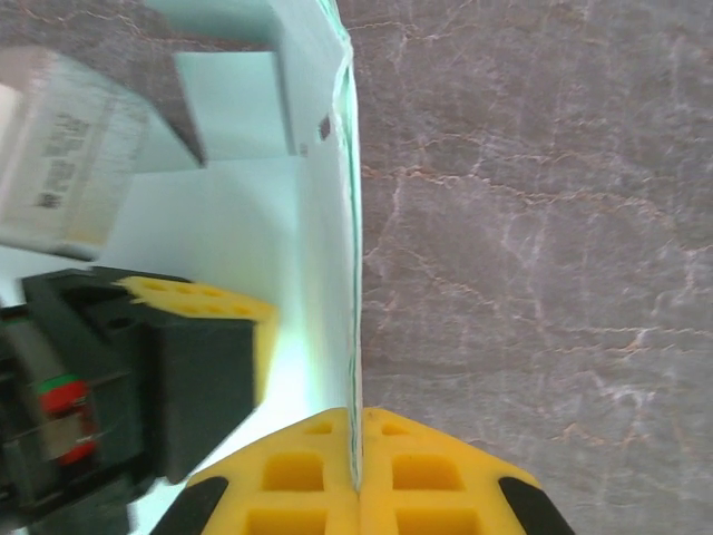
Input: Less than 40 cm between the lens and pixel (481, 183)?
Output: yes
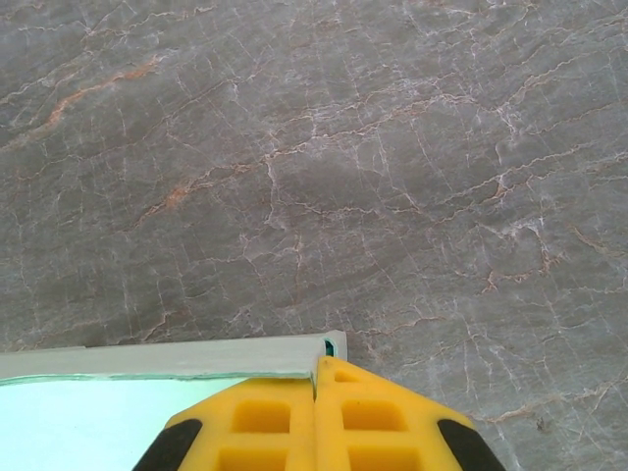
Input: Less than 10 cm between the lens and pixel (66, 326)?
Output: no
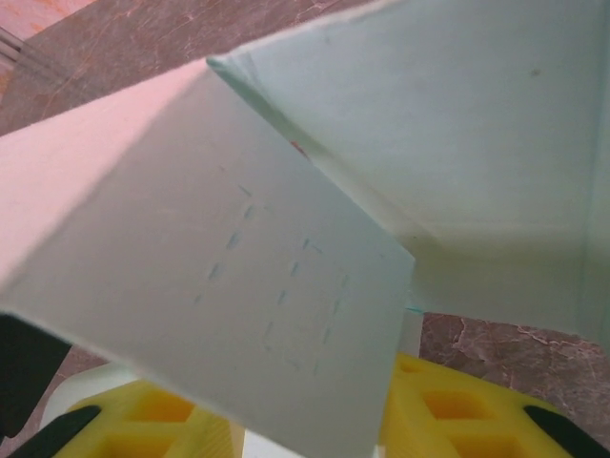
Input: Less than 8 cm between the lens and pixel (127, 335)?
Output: yes
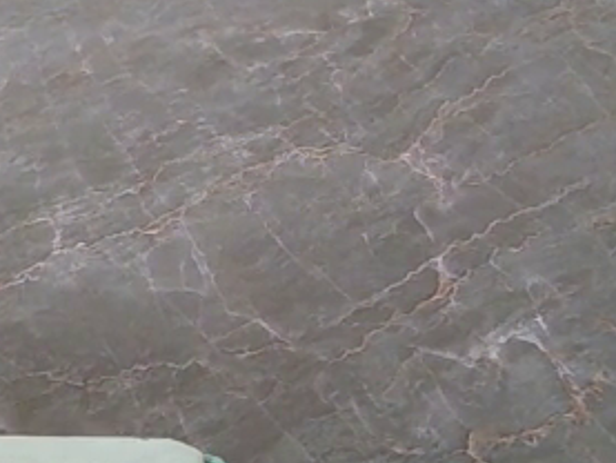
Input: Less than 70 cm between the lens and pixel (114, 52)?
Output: yes
